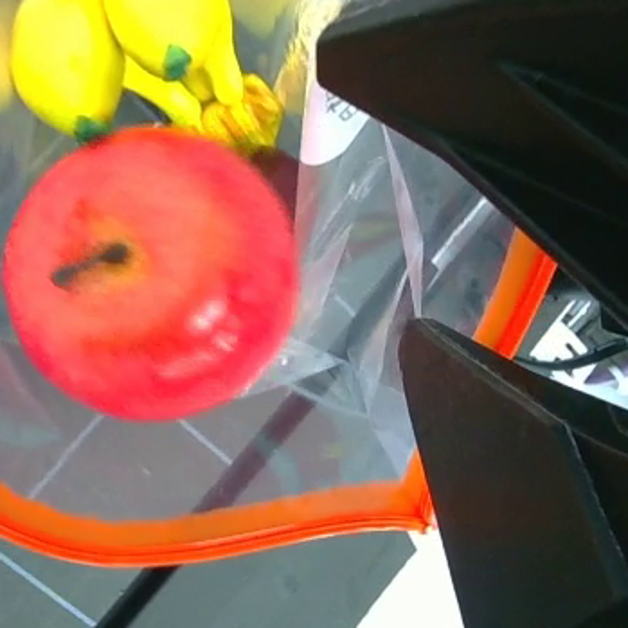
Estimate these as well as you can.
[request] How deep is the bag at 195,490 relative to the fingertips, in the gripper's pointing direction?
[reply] approximately 5.8 centimeters
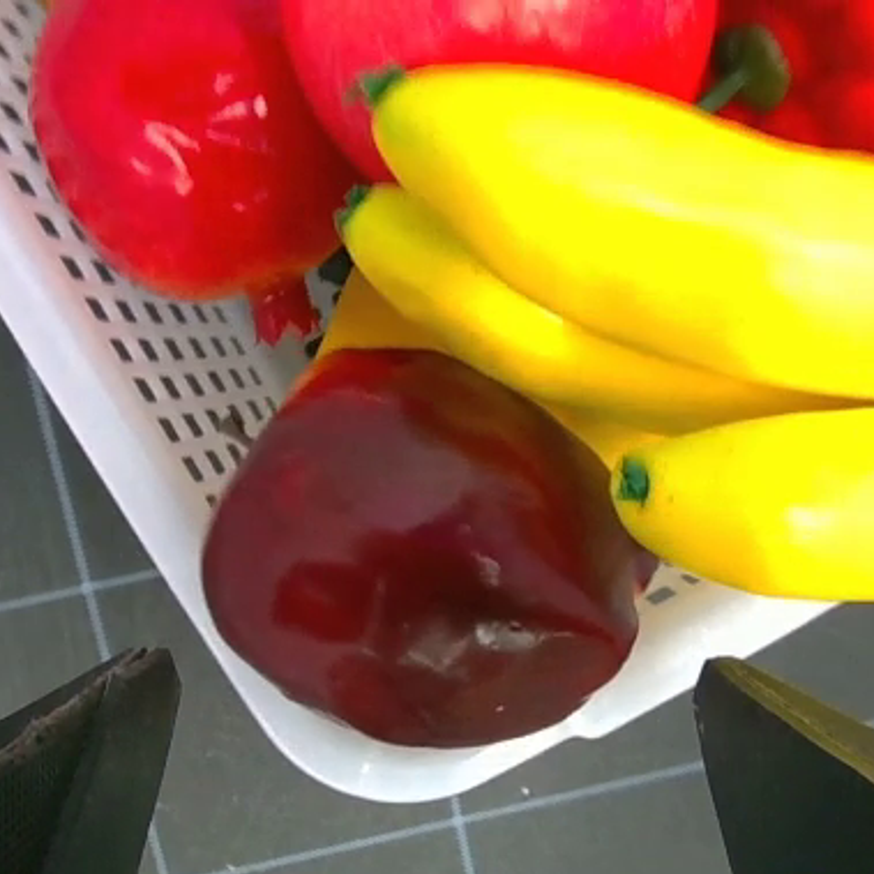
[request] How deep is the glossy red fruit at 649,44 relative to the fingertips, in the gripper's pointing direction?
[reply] approximately 8.3 centimeters
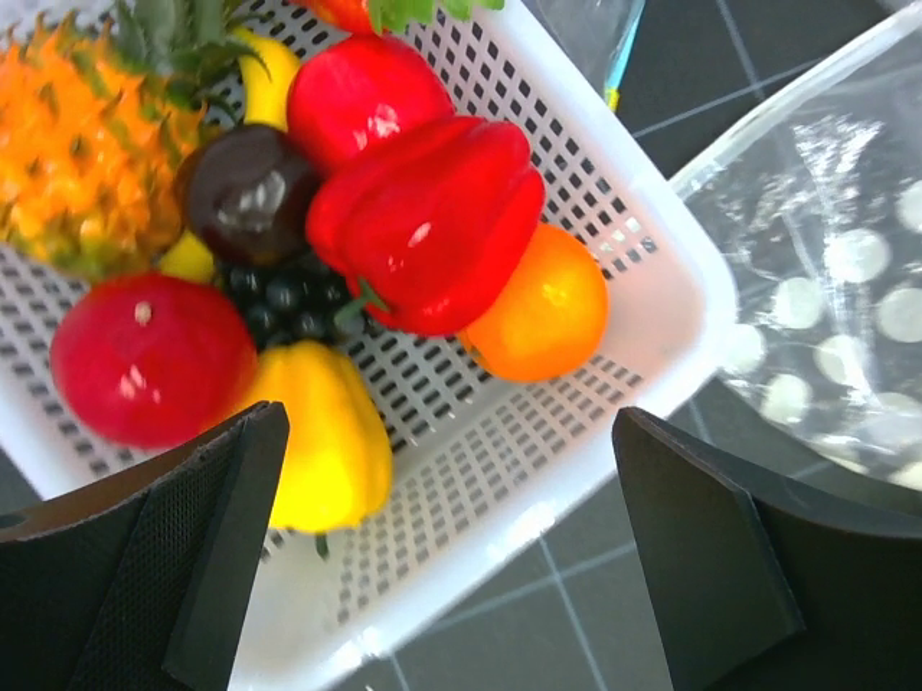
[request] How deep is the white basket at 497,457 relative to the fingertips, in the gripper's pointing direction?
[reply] approximately 4.5 centimeters
